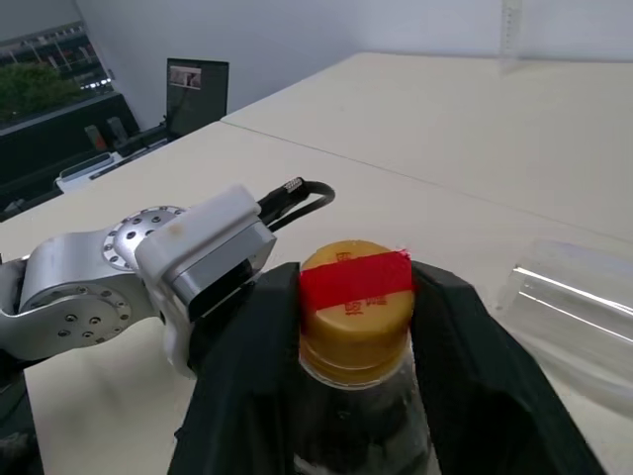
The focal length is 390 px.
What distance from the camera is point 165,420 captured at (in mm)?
268

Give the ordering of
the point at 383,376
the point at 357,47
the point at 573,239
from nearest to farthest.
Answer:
the point at 383,376 → the point at 573,239 → the point at 357,47

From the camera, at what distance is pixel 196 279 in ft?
0.44

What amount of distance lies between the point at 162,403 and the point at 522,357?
10.88 inches

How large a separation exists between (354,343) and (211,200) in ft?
0.28

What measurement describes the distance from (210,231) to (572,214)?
1.048 feet

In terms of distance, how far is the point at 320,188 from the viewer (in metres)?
0.19

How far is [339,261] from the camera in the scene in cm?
9.0

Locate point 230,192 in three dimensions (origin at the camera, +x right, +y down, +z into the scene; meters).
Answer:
(-0.030, -0.017, 0.145)

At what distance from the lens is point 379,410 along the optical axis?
3.86 inches

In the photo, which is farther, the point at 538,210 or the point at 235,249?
the point at 538,210

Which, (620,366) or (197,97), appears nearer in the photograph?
(620,366)

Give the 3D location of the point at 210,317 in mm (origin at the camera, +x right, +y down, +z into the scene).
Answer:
(-44, 34, 166)

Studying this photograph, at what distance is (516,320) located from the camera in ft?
0.85

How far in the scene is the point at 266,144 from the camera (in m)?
0.59

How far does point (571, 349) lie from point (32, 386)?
40.1 cm

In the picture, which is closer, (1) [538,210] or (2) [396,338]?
(2) [396,338]

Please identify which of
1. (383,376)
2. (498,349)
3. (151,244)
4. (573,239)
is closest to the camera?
(498,349)

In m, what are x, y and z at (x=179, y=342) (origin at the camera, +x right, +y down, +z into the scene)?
(-0.059, 0.047, 0.173)

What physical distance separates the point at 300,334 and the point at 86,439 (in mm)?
266

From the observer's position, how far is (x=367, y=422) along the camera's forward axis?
0.322ft

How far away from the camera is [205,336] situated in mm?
173

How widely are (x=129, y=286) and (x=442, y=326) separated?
192mm
